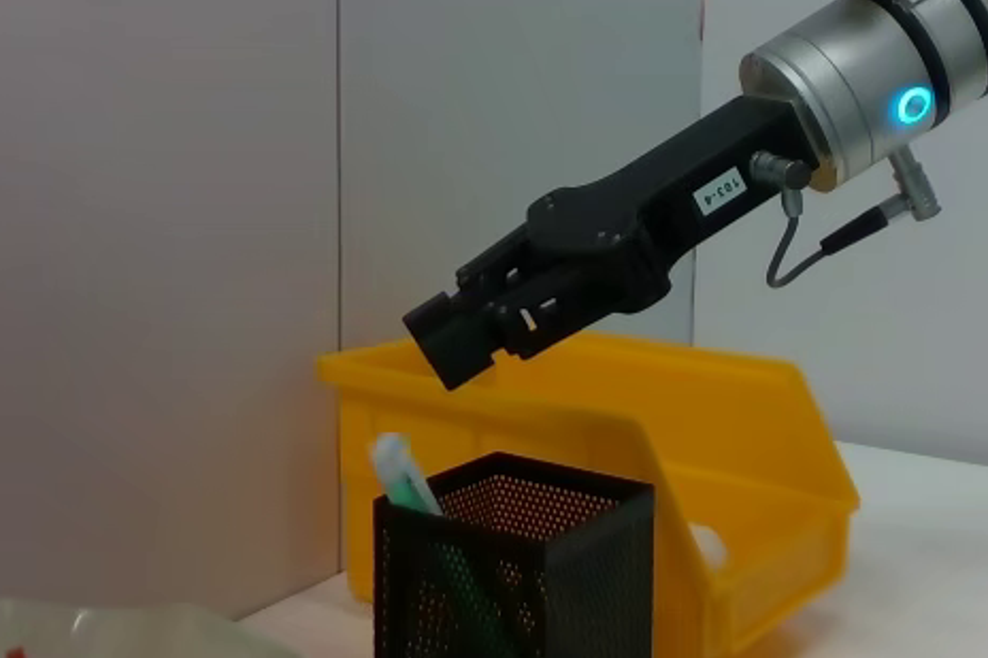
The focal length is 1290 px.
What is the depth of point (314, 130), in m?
0.616
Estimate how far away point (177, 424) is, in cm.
56.2
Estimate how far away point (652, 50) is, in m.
0.905
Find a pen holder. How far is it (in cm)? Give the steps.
Position in the image: (518, 629)
Edges: (373, 604), (652, 604)
Size in the image = 652 - 373 = 279 px
Physical size ≈ 9.7 cm
Distance = focal length × physical size / size in the image = 1290 × 9.7 / 279 = 44.8 cm
